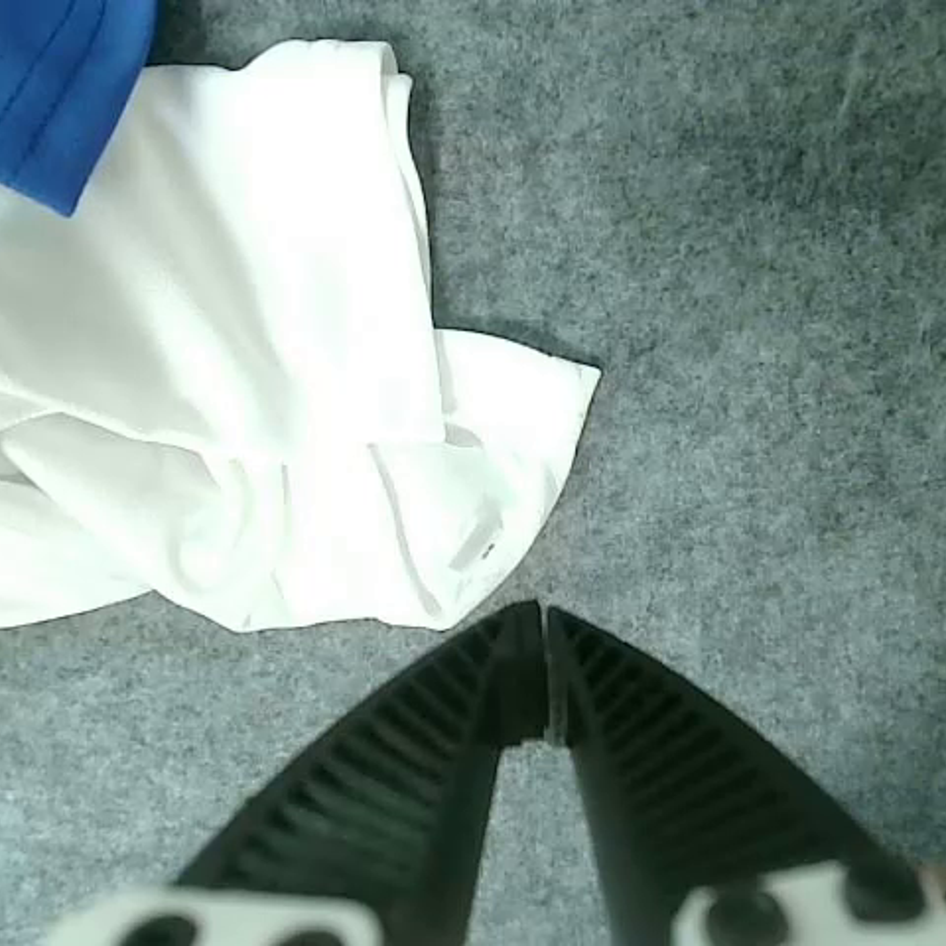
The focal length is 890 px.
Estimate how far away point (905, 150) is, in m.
0.203
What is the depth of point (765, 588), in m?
0.231
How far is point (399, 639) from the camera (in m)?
0.241
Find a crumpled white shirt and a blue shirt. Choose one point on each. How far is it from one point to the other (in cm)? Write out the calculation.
Crumpled white shirt: pixel (223, 373), depth ≈ 19.7 cm
Blue shirt: pixel (46, 77), depth ≈ 16.4 cm
Offset across the image ≈ 5.4 cm
Depth offset = 19.7 - 16.4 = 3.3 cm
Total distance = √(offset across the image² + depth offset²) = √(5.4² + 3.3²) = 6.3 cm
